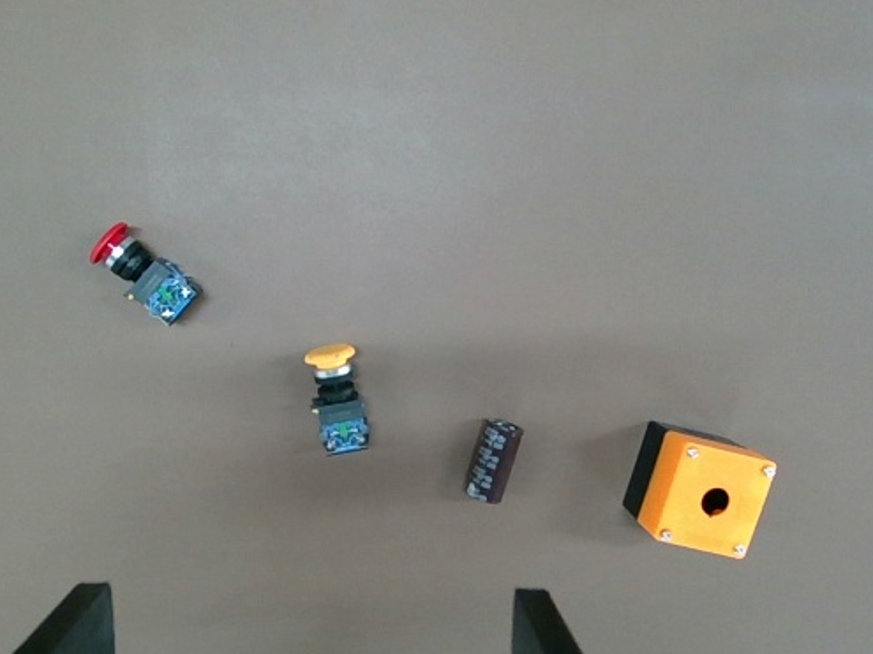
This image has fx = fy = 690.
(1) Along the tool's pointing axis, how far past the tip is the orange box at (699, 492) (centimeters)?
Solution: The gripper's remaining advance to be level with the orange box at (699, 492) is 32 cm.
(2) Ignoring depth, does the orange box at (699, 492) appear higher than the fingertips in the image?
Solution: Yes.
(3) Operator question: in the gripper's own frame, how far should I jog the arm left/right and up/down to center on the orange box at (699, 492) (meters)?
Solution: The in-plane displacement from the gripper axis to the orange box at (699, 492) amounts to 0.26 m right and 0.08 m down.
